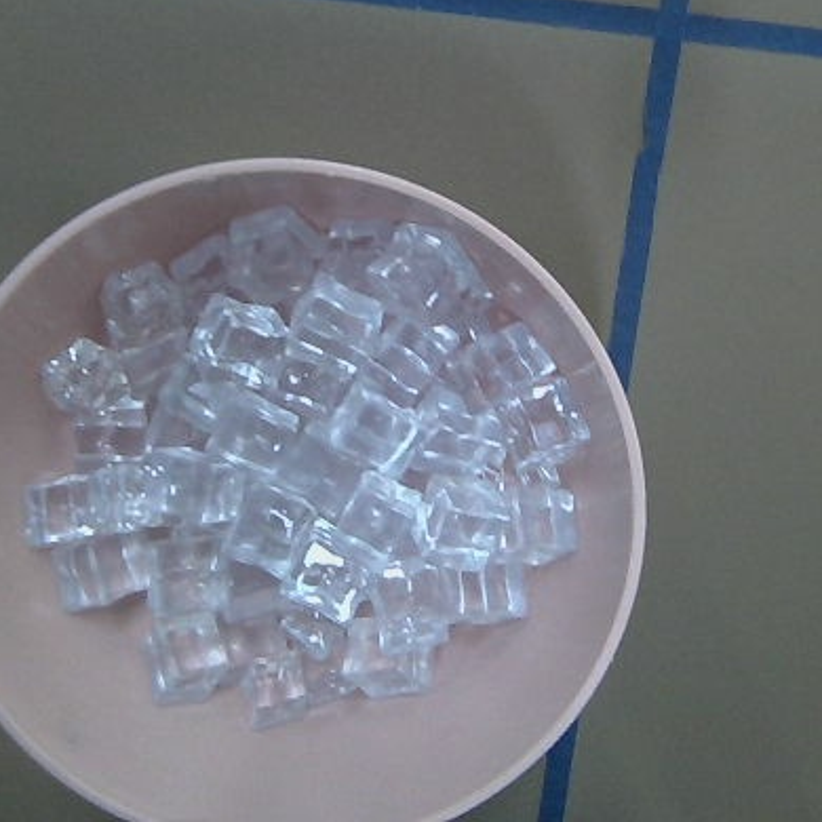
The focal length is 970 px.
If the bowl @ (57, 675) were pushed sideways toward the image's nearest edge, would it go left or right? -> Left
To lose sight of the bowl @ (57, 675) as quickly as possible by panning, which way should the camera go, left or right? -> Right
Sweeping sideways from the photo's centre, which direction gets you to the edge without ever passing the ice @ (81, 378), left or right? -> Right
Turning the image 90 degrees counterclockwise, in which half would the ice land, top or bottom? -> Bottom
